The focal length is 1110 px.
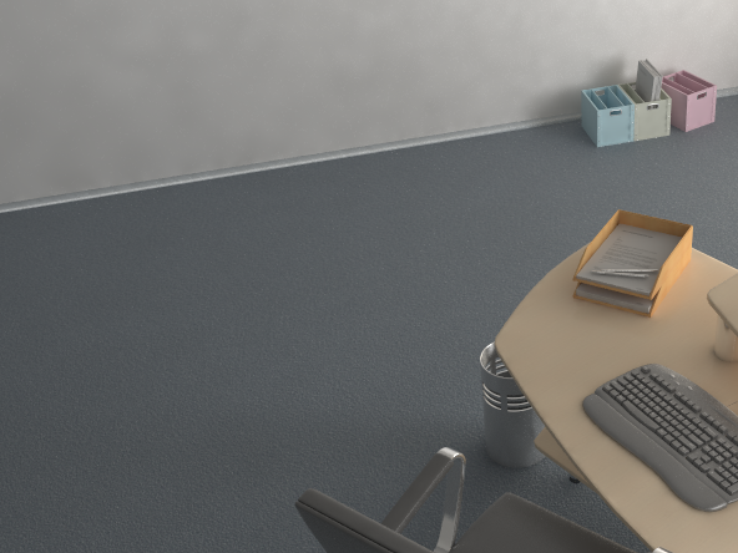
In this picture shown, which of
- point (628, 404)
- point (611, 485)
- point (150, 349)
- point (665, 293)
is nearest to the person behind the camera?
point (611, 485)

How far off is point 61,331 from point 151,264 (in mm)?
521

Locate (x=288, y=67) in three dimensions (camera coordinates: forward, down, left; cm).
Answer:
(519, -97, 37)

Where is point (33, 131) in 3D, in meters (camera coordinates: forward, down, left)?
(5.18, -0.66, 1.51)

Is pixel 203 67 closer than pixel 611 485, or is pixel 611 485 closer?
pixel 611 485

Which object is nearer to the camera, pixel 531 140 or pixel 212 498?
pixel 212 498

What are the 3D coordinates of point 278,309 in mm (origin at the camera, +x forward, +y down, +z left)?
(4410, 131, 354)

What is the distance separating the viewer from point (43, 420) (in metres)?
4.00

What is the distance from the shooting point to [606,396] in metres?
2.61

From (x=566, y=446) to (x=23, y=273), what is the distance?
10.0ft

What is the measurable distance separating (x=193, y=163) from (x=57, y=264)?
86cm

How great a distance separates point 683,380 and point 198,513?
1.65 meters

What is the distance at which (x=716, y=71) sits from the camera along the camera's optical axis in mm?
5522

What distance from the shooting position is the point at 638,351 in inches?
109

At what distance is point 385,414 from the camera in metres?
3.80

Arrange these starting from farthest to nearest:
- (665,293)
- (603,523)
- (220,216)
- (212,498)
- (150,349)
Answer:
(220,216) > (150,349) > (212,498) > (603,523) > (665,293)

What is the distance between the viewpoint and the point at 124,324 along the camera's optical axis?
175 inches

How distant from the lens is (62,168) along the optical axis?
5296 mm

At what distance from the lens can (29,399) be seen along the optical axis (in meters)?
4.11

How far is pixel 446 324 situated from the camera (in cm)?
420

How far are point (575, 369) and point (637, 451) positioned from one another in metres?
0.34

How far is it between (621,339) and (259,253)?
228 cm

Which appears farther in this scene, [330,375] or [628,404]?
[330,375]
